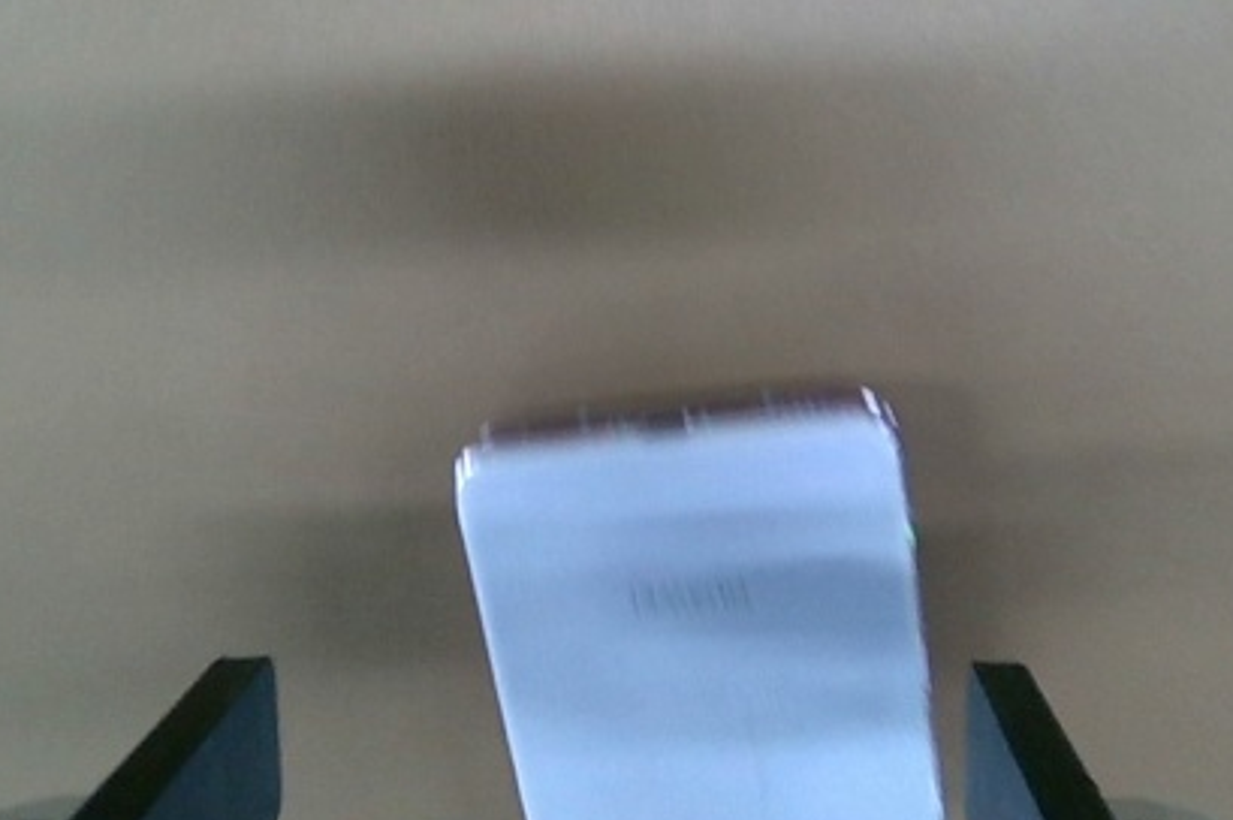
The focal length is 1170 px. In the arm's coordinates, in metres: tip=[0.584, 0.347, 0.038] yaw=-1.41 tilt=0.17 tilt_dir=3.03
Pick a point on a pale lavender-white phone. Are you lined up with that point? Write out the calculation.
Pale lavender-white phone: pixel (694, 643)
Going straight down, the gripper lands at: (642, 577)
Gap right in the image ≈ 0.009 m
Gap up in the image ≈ -0.013 m
Image right, in the arm's axes = (cos(yaw), sin(yaw)) = (cos(-1.41), sin(-1.41)) = (0.160, -0.987)
Image up, in the arm's axes = (-sin(yaw), cos(yaw)) = (0.987, 0.160)
Move = gap right × image right + gap up × image up = 0.009 × (0.160, -0.987) + (-0.013) × (0.987, 0.160) = (-0.011, -0.011) m
Target = tip + move = (0.584, 0.347) + (-0.011, -0.011) = (0.573, 0.336) m
Distance to move = √((-0.011)² + (-0.011)²) = 0.016 m
Lined up (within 0.02 m)? 0.016 < 0.02, so yes
